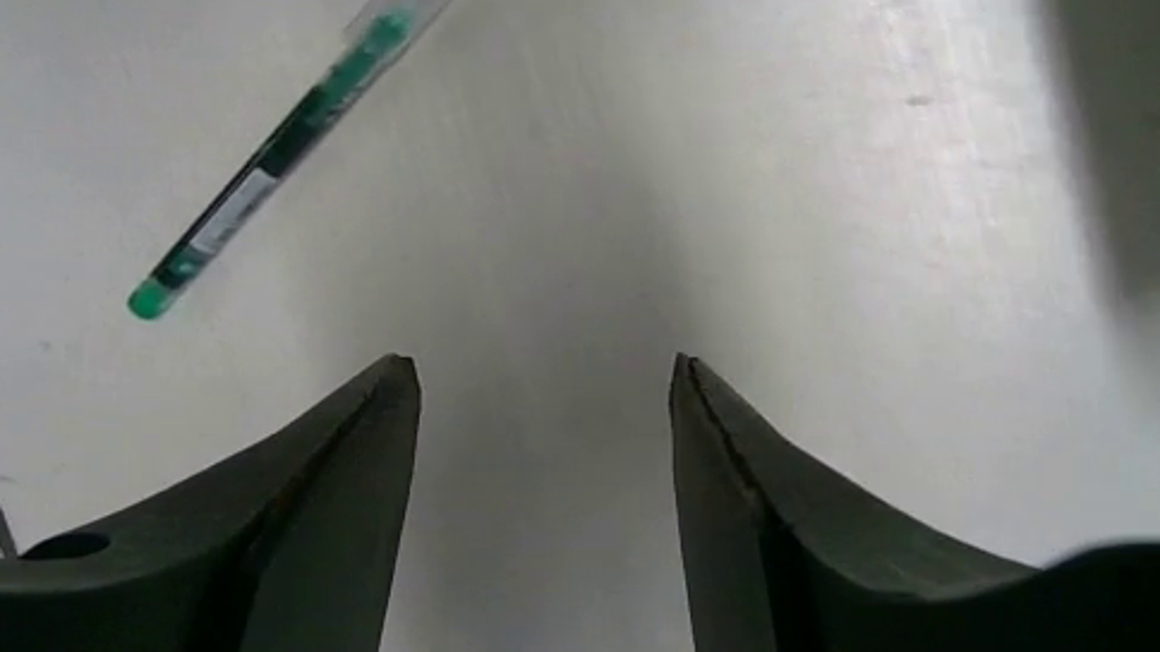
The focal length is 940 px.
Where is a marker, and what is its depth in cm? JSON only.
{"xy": [319, 111], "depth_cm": 24.7}
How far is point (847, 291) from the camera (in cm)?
23.4
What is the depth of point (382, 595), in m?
0.128
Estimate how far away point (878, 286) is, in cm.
23.2
